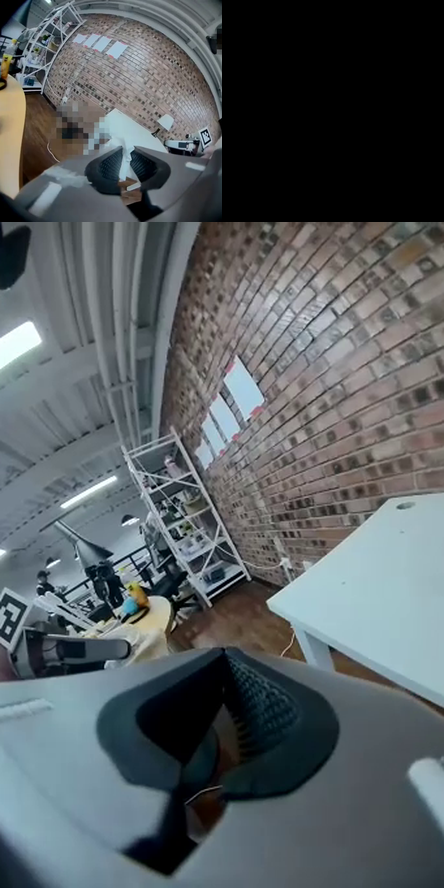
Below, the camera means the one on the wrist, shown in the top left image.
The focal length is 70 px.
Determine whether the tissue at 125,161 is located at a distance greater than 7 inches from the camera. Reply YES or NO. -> NO
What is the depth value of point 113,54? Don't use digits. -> thirty-three inches
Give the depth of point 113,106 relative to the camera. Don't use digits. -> thirty-eight inches
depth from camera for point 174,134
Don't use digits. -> thirty-one inches
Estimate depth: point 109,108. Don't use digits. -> thirty-nine inches
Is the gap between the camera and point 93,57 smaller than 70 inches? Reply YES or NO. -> YES
